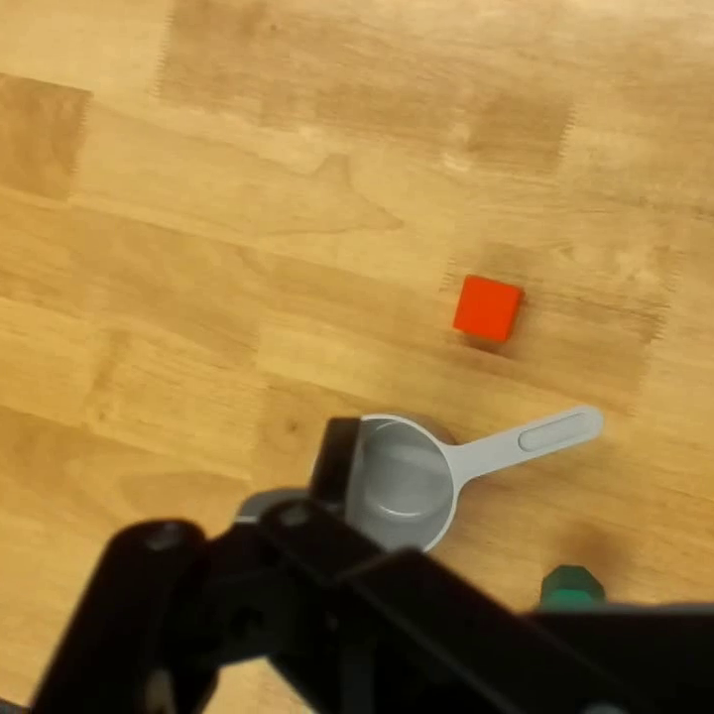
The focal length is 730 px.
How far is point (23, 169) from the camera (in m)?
0.510
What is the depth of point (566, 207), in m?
0.434
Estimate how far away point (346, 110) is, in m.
0.458
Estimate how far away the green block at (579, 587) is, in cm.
44.7
